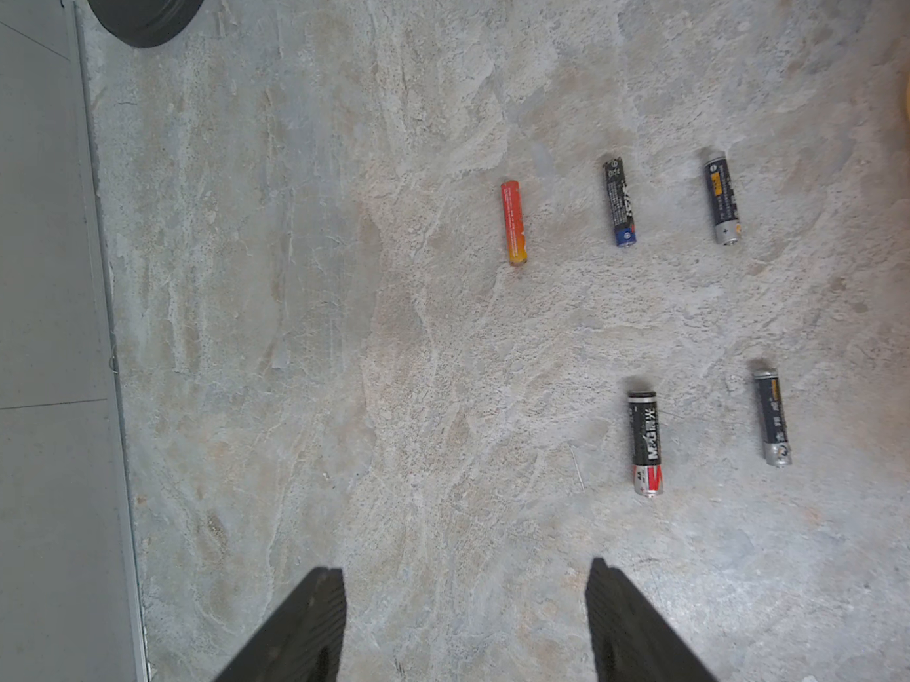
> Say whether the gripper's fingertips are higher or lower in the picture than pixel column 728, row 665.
Higher
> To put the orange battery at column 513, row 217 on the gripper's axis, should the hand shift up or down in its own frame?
Up
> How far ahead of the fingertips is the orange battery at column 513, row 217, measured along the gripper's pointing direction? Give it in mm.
177 mm
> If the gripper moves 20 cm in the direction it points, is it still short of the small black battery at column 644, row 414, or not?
Nope
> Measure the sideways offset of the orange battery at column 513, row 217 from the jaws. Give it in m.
Right: 0.024 m
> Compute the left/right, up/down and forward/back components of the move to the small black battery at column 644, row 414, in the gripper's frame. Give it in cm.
Right: 8.5 cm, then down: 4.4 cm, then forward: 11.1 cm
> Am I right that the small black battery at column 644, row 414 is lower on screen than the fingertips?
Nope
